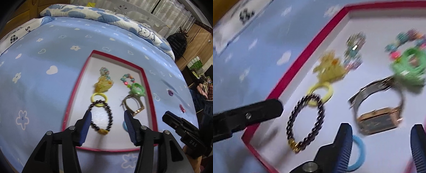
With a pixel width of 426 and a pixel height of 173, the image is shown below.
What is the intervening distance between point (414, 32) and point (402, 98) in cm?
10.1

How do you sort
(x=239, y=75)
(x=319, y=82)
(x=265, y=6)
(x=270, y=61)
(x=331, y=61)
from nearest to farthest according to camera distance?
1. (x=331, y=61)
2. (x=319, y=82)
3. (x=270, y=61)
4. (x=239, y=75)
5. (x=265, y=6)

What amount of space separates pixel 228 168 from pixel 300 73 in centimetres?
19.8

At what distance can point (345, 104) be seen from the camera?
9.13 inches

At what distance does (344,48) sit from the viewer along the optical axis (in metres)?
0.304

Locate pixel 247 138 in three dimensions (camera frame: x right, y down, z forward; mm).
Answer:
(-104, 72, 264)

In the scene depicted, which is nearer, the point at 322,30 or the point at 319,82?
the point at 319,82

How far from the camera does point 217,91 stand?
521mm

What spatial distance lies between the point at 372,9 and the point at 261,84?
0.808 feet

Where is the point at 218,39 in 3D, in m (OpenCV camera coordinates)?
(-0.490, -0.202, 0.837)

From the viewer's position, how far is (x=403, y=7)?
267 millimetres

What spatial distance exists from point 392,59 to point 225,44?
773 mm

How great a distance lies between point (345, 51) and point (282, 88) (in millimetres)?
110

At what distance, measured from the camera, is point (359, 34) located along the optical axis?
30.0 cm

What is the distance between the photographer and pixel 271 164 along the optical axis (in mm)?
236

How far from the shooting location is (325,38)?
33.2 centimetres

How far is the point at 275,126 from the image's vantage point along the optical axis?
278 mm

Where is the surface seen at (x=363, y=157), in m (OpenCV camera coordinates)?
(0.038, 0.066, 0.175)

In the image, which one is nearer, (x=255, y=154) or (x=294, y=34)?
(x=255, y=154)

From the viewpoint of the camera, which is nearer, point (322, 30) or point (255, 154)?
point (255, 154)

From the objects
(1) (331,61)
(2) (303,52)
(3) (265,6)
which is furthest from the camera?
(3) (265,6)

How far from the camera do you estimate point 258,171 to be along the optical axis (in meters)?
0.240

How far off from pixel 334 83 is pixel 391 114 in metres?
0.111
